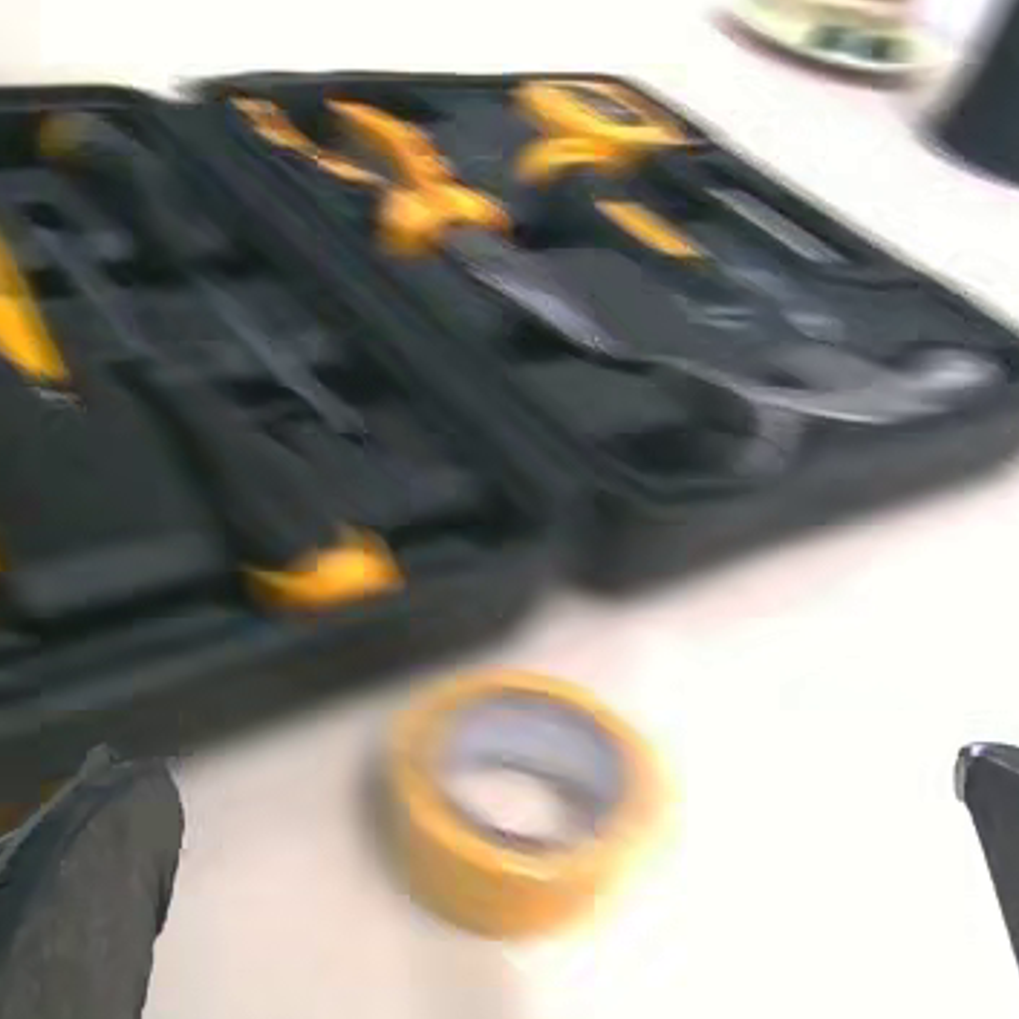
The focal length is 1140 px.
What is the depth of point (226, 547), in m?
0.217
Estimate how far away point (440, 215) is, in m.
0.317
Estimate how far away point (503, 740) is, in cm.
20.7
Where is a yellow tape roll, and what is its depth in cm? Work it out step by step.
Position in the image: (523, 792)
Edges: (397, 822), (659, 778)
Size in the image = sqrt((659 - 397)^2 + (822 - 778)^2) = 266 px
True size ≈ 4.6 cm
Depth = focal length * true size / size in the image = 1140 * 4.6 / 266 = 19.7 cm
